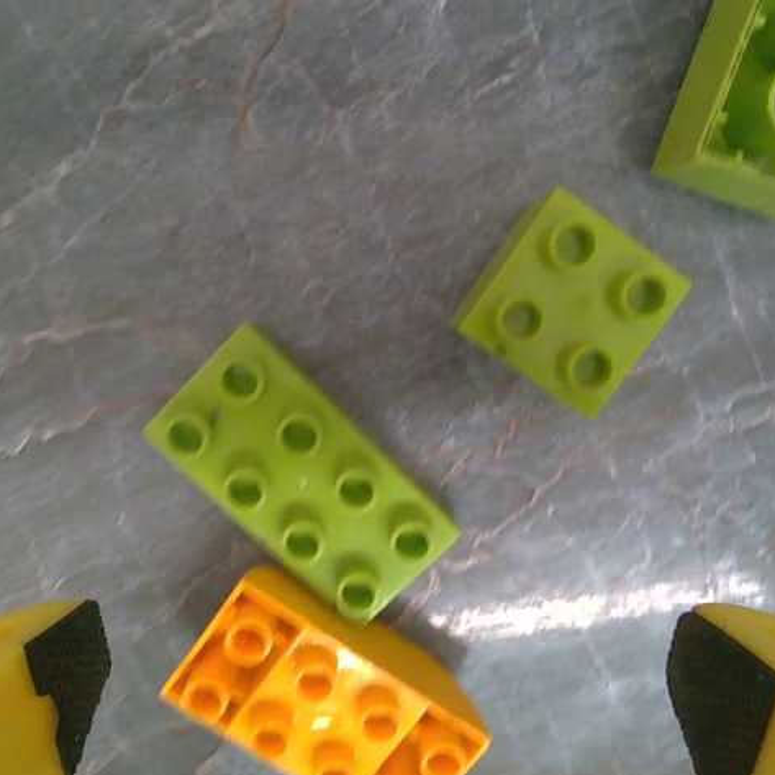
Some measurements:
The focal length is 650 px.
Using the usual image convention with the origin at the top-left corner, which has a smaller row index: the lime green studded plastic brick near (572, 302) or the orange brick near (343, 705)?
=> the lime green studded plastic brick
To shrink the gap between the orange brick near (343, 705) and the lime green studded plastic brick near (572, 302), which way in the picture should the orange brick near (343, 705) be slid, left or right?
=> right
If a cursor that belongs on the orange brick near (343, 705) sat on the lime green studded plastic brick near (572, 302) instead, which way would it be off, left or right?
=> right
